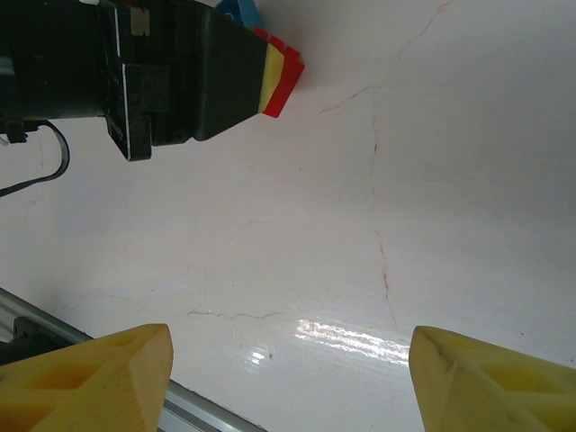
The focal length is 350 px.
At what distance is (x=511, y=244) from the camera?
16.0 cm

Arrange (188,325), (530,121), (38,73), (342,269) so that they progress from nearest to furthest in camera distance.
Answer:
(38,73) → (530,121) → (342,269) → (188,325)

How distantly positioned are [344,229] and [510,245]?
0.08m

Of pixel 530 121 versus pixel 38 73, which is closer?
pixel 38 73

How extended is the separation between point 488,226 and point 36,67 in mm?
201

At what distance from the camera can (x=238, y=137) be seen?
258 mm

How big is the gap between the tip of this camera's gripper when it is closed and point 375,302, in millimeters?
116

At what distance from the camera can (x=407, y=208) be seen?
18.8 cm

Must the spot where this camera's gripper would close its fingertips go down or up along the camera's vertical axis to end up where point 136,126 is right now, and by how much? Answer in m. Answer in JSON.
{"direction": "up", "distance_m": 0.070}

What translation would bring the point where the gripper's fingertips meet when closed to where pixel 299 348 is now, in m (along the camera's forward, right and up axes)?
(0.134, 0.007, -0.052)

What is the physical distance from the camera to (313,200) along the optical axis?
8.72 inches

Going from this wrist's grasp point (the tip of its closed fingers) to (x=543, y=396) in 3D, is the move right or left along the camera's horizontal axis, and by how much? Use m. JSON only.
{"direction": "right", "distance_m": 0.042}

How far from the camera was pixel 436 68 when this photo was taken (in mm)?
179

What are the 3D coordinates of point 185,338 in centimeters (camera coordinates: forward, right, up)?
(29.5, -8.4, -10.3)

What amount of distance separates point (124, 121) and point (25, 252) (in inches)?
18.95

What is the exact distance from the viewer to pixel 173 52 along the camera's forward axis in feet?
0.48

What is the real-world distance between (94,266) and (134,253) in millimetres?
81

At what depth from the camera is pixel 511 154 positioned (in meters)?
0.16

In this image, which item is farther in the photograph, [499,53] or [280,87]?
[280,87]

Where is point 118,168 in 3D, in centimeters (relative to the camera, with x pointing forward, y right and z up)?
(35.4, -16.9, 4.8)

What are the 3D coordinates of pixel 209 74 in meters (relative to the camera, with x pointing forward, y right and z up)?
(0.156, -0.034, 0.063)

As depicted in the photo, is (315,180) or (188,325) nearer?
(315,180)

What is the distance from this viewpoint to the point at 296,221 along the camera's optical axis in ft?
0.75

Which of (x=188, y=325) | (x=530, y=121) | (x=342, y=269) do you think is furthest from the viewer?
(x=188, y=325)

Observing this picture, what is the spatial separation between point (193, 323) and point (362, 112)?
208mm

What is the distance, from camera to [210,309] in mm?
277

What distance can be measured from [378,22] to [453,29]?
42mm
